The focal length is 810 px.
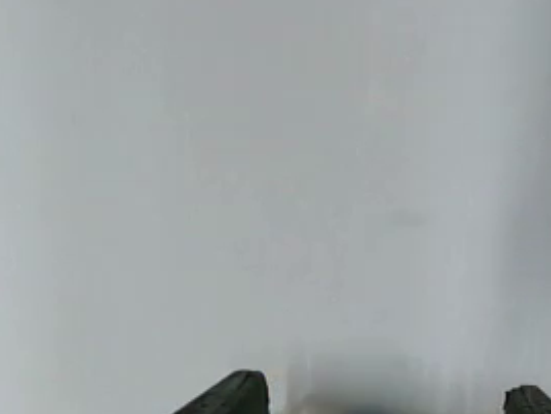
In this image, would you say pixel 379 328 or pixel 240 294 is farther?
pixel 240 294

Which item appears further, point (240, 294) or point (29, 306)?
point (29, 306)

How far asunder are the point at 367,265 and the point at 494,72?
9.9 cm

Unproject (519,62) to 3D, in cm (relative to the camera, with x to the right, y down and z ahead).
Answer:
(9.7, -5.8, 31.8)

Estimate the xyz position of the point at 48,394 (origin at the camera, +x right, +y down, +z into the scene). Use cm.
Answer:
(-12.6, 10.6, 46.7)

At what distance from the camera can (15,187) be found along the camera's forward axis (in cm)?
46.4

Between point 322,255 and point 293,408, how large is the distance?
0.077 meters

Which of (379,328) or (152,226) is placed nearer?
(379,328)

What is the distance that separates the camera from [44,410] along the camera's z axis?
47.0 centimetres

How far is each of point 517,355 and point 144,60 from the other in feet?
0.741

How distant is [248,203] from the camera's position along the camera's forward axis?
38.8 centimetres

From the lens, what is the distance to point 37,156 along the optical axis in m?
0.453

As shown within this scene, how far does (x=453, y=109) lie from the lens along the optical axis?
0.333 m

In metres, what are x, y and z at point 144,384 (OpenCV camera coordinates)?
(-0.068, 0.093, 0.431)

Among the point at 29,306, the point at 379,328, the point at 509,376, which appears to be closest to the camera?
the point at 509,376

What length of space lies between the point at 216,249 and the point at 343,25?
0.399 feet

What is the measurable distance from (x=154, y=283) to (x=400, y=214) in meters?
0.140

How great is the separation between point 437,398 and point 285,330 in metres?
0.080

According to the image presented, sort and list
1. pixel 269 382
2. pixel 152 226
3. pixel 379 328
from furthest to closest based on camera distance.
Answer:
pixel 152 226
pixel 269 382
pixel 379 328

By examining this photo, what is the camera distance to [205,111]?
0.397 meters

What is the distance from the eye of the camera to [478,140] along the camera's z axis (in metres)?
0.328

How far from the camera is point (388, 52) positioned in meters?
0.346

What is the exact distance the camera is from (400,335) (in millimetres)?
352
